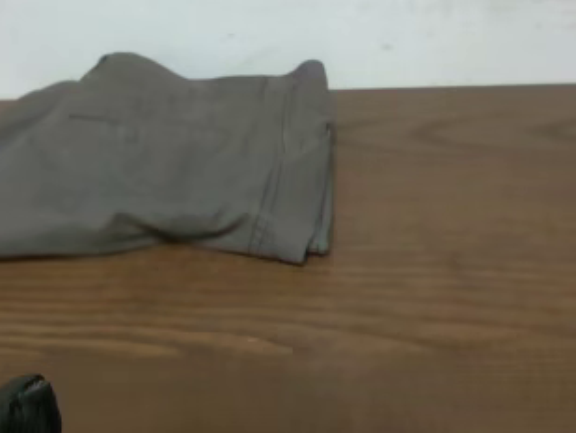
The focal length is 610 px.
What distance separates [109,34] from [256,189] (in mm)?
282

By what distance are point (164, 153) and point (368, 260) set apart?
0.576 ft

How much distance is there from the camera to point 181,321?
0.351 metres

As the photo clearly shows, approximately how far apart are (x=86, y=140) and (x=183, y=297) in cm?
16.9

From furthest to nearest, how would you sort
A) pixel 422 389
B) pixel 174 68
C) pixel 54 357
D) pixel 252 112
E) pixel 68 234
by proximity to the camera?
1. pixel 174 68
2. pixel 252 112
3. pixel 68 234
4. pixel 54 357
5. pixel 422 389

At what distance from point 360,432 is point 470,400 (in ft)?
0.184

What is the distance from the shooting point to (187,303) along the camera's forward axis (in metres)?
0.364

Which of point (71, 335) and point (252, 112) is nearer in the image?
point (71, 335)

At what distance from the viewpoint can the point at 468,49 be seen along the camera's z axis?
56.3 centimetres

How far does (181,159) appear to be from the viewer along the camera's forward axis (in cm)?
44.8

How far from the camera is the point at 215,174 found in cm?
43.2

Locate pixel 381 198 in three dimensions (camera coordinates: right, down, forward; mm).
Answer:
(68, -13, 436)

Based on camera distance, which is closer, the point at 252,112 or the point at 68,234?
the point at 68,234

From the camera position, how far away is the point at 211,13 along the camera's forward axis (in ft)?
1.865

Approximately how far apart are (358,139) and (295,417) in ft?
0.921

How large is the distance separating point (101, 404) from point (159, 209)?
133mm

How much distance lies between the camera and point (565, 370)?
11.73 inches

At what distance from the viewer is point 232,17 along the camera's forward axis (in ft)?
1.866

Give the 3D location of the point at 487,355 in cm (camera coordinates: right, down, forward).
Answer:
(10.4, 7.2, 31.1)

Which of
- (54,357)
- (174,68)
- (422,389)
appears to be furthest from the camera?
(174,68)

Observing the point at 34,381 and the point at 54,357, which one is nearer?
the point at 34,381

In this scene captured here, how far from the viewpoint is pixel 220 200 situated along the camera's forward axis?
40.5 centimetres

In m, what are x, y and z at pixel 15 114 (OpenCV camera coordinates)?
(-0.222, -0.084, 0.514)
